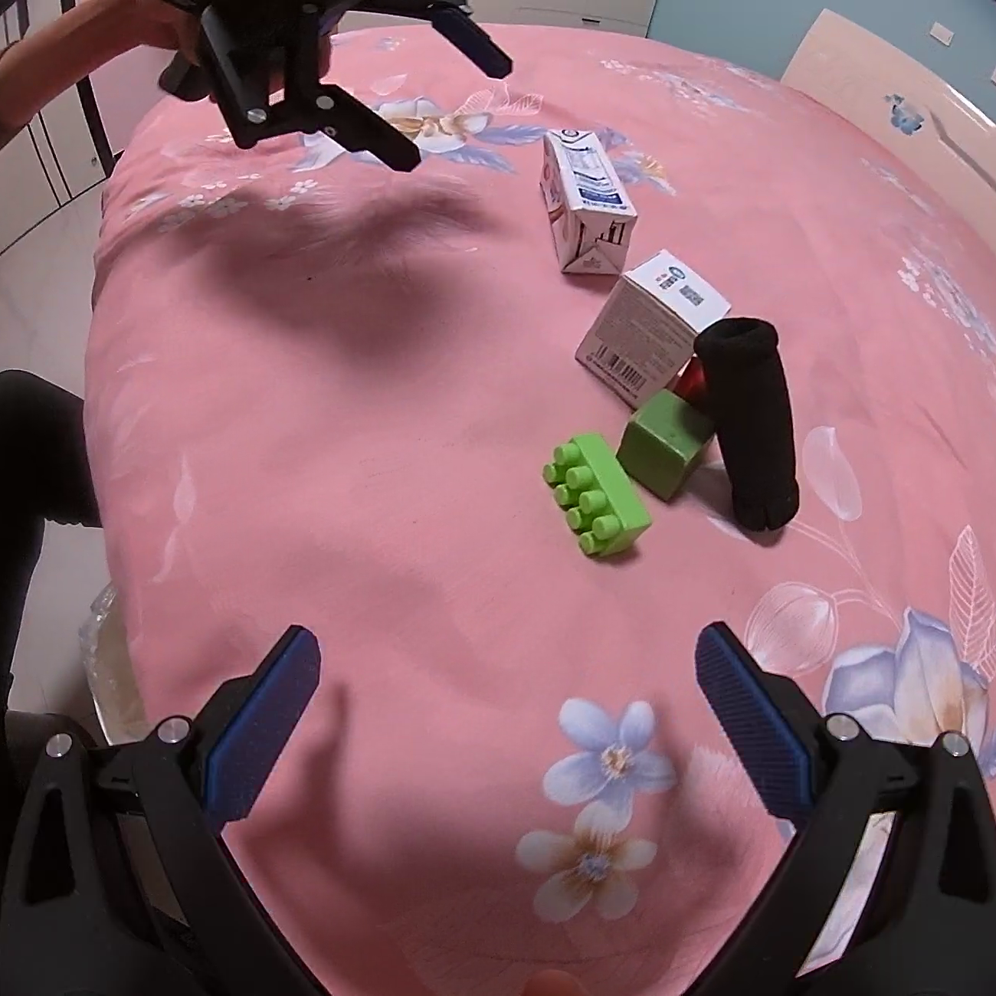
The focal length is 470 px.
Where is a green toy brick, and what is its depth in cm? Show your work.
Location: (585, 475)
Edge pixels: (567, 442), (624, 549)
Span in the image = √((624 − 567)² + (549 − 442)²) = 121 px
True span ≈ 4.5 cm
Depth = focal length × true span / span in the image = 470 × 4.5 / 121 = 17.5 cm
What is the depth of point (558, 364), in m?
0.213
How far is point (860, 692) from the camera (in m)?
0.153
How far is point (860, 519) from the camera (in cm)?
19.6
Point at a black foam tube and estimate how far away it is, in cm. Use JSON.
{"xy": [738, 351], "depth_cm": 14.0}
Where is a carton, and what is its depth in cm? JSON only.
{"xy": [594, 216], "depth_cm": 21.1}
